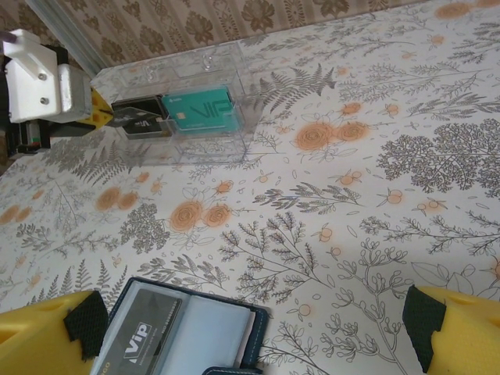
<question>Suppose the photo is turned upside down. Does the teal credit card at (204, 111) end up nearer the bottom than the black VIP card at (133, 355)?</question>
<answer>yes</answer>
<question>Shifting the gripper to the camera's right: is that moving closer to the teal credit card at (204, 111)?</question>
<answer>no</answer>
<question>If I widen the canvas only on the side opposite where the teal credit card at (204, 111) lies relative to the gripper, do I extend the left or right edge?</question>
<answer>right</answer>
